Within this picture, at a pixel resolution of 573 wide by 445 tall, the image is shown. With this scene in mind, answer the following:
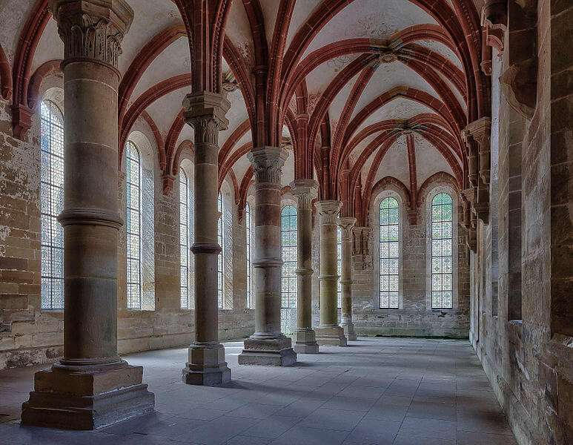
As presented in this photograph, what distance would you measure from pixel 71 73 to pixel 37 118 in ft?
23.7

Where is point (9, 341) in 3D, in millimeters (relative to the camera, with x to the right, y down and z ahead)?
(-5690, 2442, 11047)

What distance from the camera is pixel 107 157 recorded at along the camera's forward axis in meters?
6.08

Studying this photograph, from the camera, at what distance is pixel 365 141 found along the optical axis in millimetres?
23172

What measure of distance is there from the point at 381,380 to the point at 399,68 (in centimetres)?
1101

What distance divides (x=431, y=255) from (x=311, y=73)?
12809 mm

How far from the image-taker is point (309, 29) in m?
12.7

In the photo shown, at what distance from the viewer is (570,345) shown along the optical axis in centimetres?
312

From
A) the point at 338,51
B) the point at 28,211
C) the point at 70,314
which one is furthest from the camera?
the point at 338,51

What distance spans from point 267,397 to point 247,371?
2.88 m

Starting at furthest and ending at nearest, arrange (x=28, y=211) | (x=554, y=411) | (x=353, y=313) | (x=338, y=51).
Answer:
1. (x=353, y=313)
2. (x=338, y=51)
3. (x=28, y=211)
4. (x=554, y=411)

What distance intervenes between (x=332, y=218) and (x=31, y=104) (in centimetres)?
948

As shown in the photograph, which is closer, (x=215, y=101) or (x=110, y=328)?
(x=110, y=328)

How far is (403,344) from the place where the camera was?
1919 centimetres

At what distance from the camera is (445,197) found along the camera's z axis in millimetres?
25594

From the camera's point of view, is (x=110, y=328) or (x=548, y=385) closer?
(x=548, y=385)

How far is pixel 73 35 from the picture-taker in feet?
19.9

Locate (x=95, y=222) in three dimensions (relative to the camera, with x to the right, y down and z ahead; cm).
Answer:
(-207, 0, 585)

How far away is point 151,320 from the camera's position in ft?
54.4

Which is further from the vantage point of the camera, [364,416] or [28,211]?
[28,211]

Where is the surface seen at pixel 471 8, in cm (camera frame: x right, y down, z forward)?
(377, -437, 1101)

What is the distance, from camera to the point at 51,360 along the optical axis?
12.1 m

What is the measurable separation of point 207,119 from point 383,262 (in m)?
18.1
